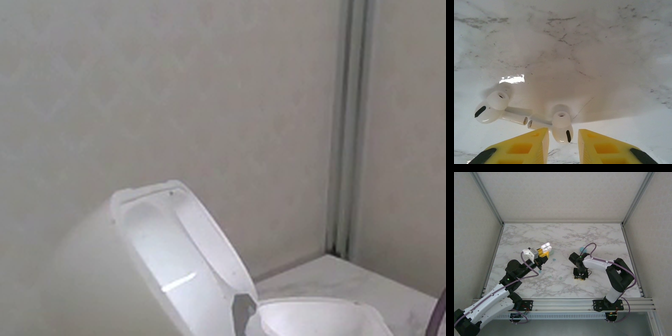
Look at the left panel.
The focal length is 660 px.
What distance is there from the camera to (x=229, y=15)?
0.777m

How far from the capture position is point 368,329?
79 mm

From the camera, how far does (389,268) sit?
3.131 feet

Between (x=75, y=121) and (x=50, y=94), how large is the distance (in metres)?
0.038

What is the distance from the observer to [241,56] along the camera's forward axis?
31.62 inches

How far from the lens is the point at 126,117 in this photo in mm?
719

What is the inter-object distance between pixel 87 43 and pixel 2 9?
0.278 ft

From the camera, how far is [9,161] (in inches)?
25.47

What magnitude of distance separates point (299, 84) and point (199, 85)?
0.169 meters

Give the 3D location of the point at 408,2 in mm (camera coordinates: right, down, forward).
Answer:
(241, -215, 863)

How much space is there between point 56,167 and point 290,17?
0.348 meters

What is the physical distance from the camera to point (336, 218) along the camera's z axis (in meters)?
0.989

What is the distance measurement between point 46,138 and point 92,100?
5.9cm

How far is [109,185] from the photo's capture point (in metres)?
0.725

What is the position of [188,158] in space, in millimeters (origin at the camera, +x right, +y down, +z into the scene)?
(-37, -9, 789)

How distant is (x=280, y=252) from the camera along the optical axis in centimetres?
94.3

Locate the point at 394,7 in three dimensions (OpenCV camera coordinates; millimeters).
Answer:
(228, -212, 880)
